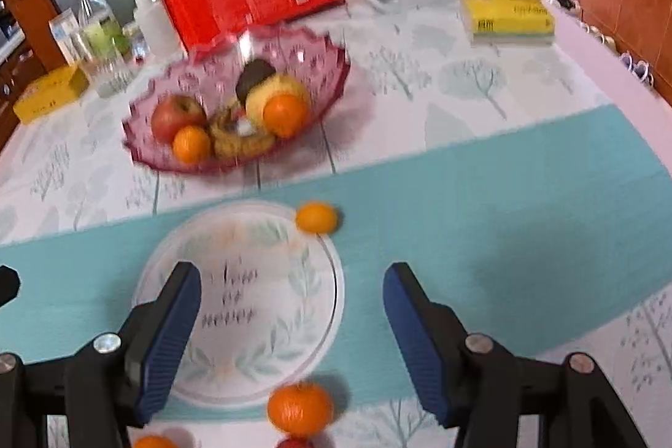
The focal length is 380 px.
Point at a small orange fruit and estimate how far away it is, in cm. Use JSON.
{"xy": [302, 409], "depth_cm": 20.6}
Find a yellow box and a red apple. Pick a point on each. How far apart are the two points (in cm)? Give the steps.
Yellow box: at (60, 87), depth ≈ 65.5 cm
Red apple: at (175, 112), depth ≈ 39.9 cm
Offset in the image plane ≈ 36.5 cm
Depth offset = 65.5 - 39.9 = 25.6 cm
Straight-line distance = √(offset in the image plane² + depth offset²) = √(36.5² + 25.6²) = 44.6 cm
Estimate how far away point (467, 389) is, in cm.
6.5
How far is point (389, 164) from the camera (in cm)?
37.6
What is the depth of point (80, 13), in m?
0.631
